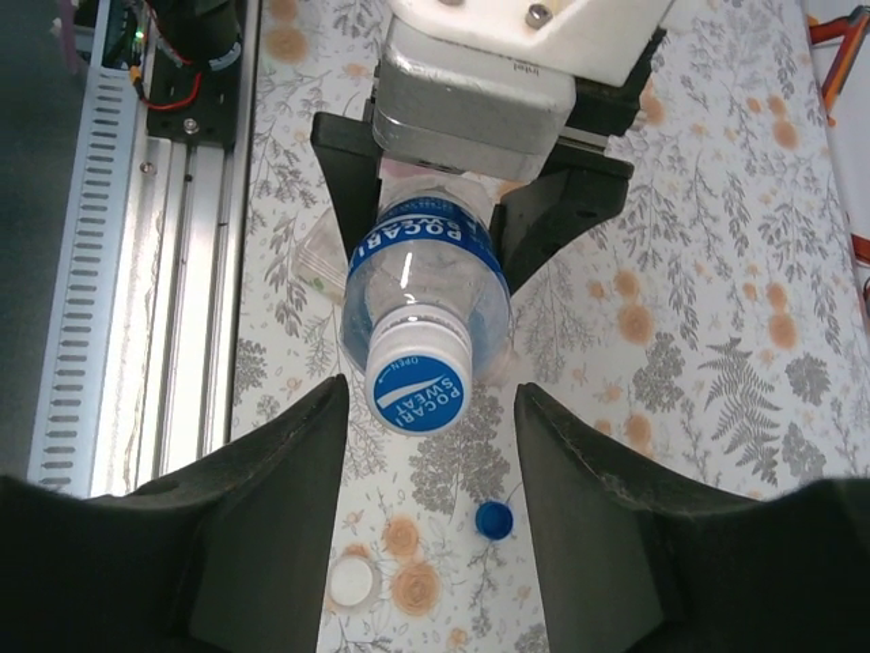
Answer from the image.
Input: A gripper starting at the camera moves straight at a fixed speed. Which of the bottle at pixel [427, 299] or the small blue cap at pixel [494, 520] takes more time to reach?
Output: the small blue cap
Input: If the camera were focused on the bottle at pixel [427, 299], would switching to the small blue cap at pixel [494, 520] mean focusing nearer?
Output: no
